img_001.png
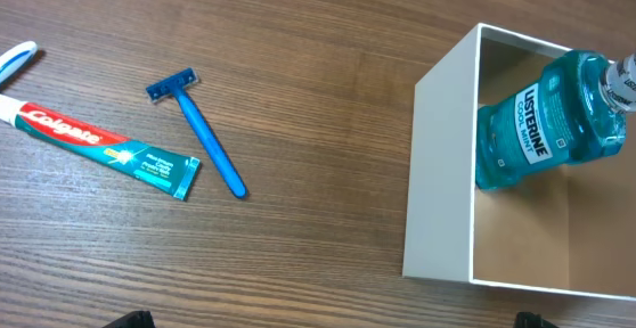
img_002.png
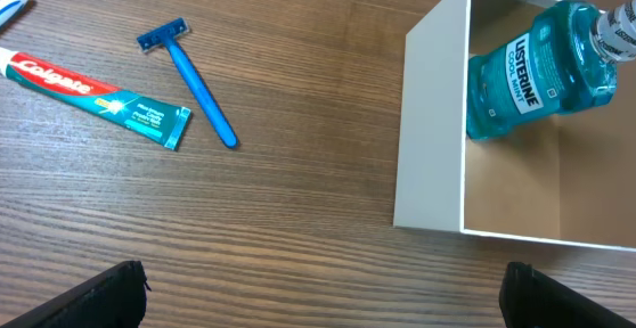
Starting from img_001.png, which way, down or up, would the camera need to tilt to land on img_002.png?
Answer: down
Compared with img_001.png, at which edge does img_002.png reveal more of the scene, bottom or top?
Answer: bottom
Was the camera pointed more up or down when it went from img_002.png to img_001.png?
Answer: up
